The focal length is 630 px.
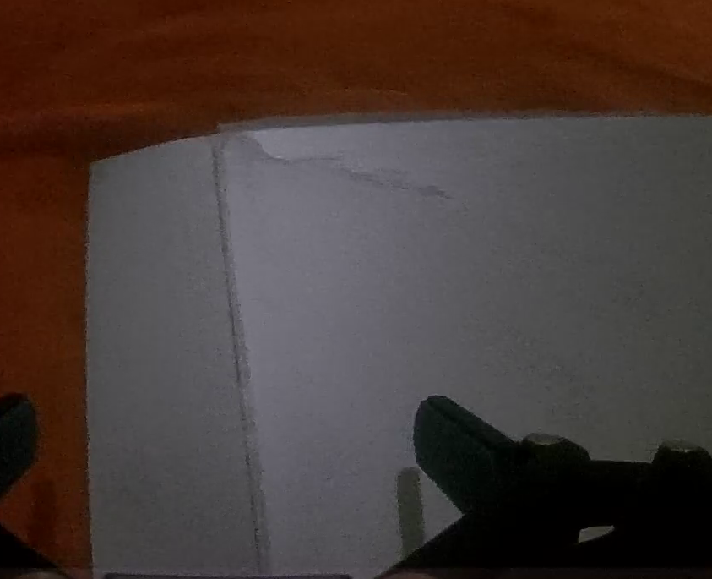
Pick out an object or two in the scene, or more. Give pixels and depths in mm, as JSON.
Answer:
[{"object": "flat white rectangular cardboard box", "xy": [529, 312], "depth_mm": 209}]

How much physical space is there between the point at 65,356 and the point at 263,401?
2.40 inches

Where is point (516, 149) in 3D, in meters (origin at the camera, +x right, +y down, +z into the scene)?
(0.065, -0.054, 0.242)

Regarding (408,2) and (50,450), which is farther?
(408,2)

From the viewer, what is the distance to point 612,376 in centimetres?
20.4

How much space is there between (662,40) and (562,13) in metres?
0.071

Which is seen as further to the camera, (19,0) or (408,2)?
(408,2)

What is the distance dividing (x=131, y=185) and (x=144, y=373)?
0.225ft

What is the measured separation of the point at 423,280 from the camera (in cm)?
20.6

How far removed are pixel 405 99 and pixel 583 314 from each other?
0.356 ft

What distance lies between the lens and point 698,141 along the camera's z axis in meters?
0.272

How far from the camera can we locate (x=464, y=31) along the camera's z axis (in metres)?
0.276

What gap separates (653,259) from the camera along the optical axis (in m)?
0.231

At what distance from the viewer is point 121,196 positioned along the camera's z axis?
202 millimetres

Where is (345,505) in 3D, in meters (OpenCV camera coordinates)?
(-0.001, 0.060, 0.169)

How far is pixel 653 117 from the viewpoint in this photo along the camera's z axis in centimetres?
27.2

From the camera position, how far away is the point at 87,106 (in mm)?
215

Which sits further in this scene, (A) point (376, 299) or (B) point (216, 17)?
(B) point (216, 17)
